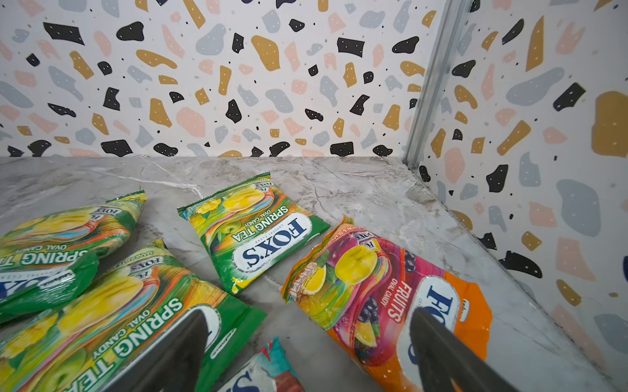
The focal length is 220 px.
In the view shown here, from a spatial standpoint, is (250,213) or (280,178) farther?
(280,178)

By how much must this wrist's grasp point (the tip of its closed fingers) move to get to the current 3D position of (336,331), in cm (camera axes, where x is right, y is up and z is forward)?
(2.3, -5.1, 8.0)

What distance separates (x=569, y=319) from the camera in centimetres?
25.0

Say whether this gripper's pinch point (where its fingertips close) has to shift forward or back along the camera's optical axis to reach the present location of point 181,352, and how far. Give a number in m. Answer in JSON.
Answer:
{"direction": "back", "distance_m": 0.018}

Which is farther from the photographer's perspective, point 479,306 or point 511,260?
point 511,260

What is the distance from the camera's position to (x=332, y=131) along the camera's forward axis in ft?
1.653

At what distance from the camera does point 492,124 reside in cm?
34.5

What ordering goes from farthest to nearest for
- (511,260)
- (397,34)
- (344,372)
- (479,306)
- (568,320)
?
(397,34) > (511,260) > (568,320) > (479,306) > (344,372)

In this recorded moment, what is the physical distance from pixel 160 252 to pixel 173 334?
182 millimetres

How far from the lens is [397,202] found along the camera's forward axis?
0.365 metres

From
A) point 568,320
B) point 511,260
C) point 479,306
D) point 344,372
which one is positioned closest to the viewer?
point 344,372

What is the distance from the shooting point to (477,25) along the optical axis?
1.210 ft

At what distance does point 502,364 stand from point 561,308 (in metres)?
0.156

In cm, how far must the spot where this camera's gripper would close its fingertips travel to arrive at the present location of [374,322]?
10.5

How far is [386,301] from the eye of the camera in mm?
189

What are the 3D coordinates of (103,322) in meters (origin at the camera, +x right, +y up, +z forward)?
(-0.153, -0.089, 0.163)

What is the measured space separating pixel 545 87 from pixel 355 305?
13.75 inches

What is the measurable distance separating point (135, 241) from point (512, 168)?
1.698 feet

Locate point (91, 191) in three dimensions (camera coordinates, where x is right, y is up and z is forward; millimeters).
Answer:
(-349, 4, 351)

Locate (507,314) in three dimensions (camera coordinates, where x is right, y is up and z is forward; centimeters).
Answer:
(19.6, -11.1, 21.7)

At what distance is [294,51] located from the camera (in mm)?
418

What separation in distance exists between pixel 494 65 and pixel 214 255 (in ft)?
1.558

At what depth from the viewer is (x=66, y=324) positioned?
0.528 feet

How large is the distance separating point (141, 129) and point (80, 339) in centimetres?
43.3

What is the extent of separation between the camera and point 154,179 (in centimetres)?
38.9

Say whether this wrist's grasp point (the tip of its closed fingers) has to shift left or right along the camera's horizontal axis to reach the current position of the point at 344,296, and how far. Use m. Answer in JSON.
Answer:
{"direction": "right", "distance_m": 0.031}
